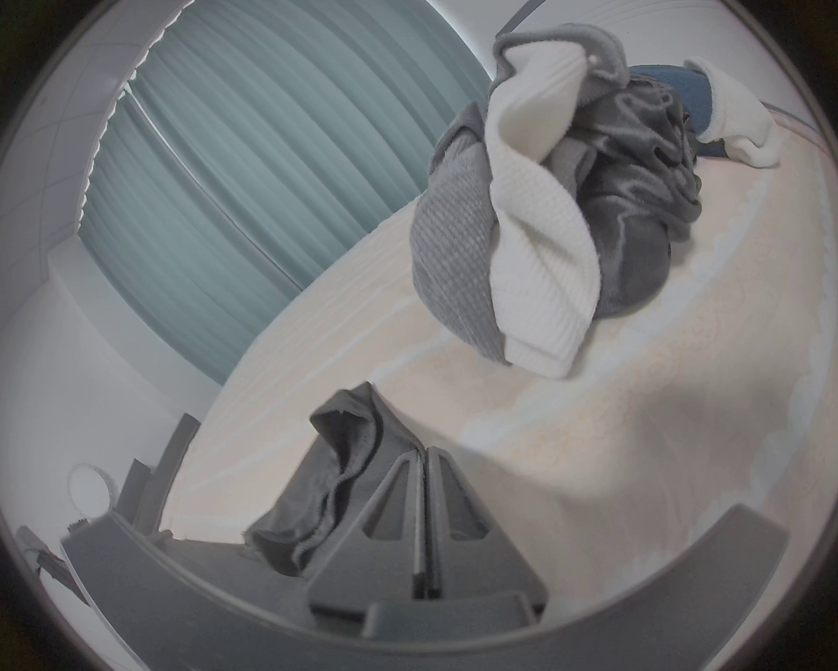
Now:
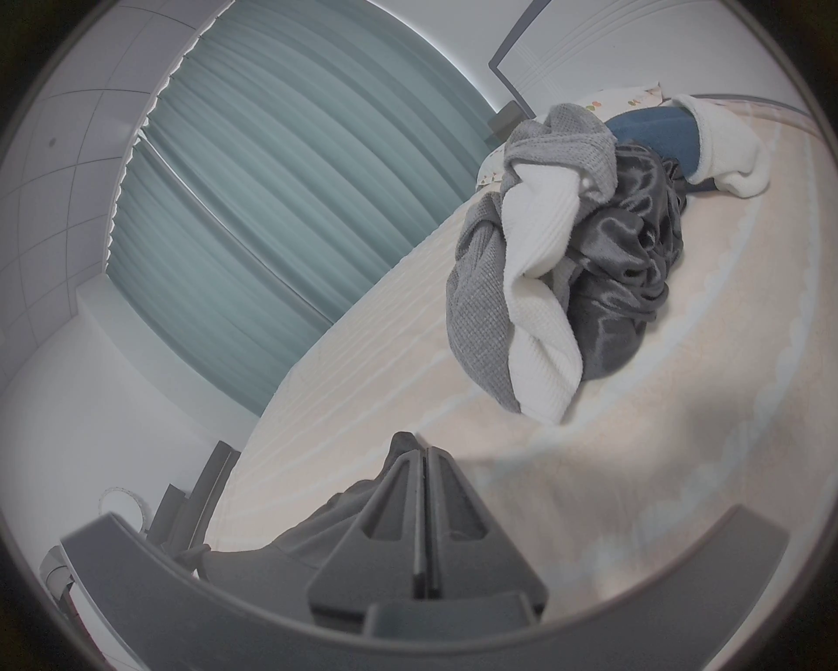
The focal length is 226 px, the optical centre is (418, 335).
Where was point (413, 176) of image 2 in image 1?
[402, 142]
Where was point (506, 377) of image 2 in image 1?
[485, 297]
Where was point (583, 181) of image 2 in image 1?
[590, 57]
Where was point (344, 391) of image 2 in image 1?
[298, 352]
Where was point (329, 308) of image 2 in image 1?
[301, 275]
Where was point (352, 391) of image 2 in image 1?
[305, 350]
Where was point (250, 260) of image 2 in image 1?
[223, 221]
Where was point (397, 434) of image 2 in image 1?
[340, 392]
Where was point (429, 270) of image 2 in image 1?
[406, 228]
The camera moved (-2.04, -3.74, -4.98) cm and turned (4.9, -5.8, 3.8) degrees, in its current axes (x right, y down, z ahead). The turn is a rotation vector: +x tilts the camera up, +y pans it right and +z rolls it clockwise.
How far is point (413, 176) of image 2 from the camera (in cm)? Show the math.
Match in image 1: (402, 142)
Lens distortion: too large to triangulate
Estimated depth ≈ 114.2 cm
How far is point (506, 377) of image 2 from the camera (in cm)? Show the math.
Match in image 1: (485, 297)
Lens distortion: small
Corrected for the turn = (485, 297) rotated by (-4.9, 5.8, -3.8) degrees = (508, 310)
Parallax in y = 310 - 377 = -67 px
Pixels from centre = 310 - 335 = -25 px
Depth = (focal length * move down - pixels from centre * move ahead) / parallax = (226 * (-3.74) - (-25) * (-4.98)) / (-67) = (-845.24 - 124.5) / (-67) = -969.74 / (-67) = 14.5 cm
